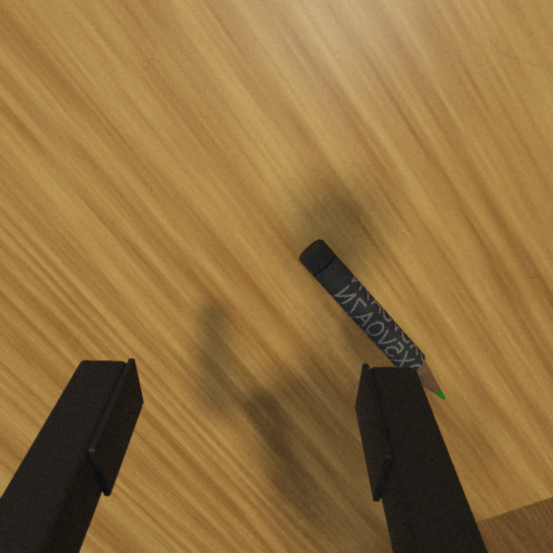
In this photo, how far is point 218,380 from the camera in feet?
0.810

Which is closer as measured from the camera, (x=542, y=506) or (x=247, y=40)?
(x=247, y=40)

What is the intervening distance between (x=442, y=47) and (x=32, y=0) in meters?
0.180

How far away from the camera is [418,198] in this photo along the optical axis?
191mm

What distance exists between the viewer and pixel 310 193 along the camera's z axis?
0.197 metres

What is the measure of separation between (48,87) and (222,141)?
88 millimetres

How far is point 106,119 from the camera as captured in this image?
0.651 ft

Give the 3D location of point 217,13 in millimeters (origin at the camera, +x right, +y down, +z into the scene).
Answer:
(-25, -112, 175)

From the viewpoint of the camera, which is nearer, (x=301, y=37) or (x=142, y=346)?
(x=301, y=37)

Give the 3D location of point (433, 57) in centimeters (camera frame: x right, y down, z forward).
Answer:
(6.5, -9.0, 17.0)

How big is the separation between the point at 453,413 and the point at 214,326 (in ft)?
0.472

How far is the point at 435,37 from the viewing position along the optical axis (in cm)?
16.7

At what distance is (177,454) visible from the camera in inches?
10.82

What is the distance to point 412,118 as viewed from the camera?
17.9 centimetres

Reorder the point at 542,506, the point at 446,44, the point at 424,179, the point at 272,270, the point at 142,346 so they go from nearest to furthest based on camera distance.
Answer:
1. the point at 446,44
2. the point at 424,179
3. the point at 272,270
4. the point at 142,346
5. the point at 542,506

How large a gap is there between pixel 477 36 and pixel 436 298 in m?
0.116

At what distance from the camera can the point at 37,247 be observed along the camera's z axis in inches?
9.07
